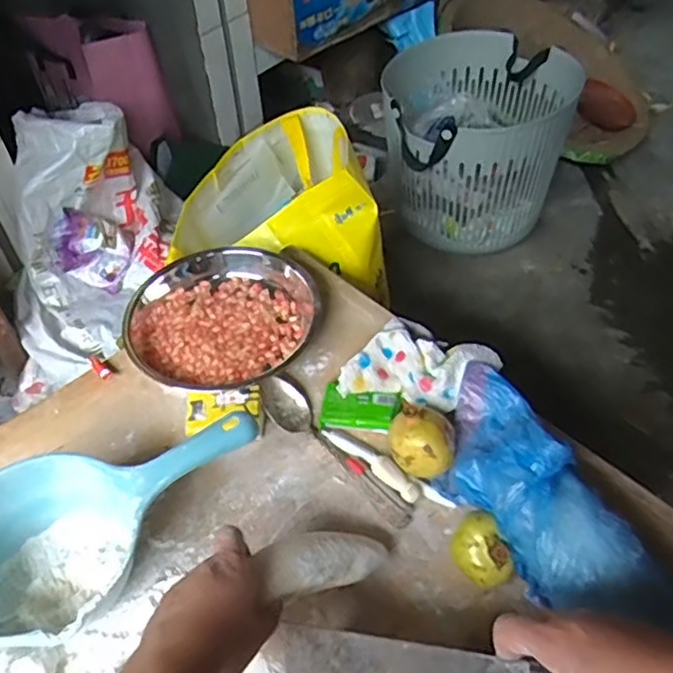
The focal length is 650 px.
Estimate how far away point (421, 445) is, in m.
0.562
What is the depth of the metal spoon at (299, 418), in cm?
61.5
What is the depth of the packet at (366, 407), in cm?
63.7
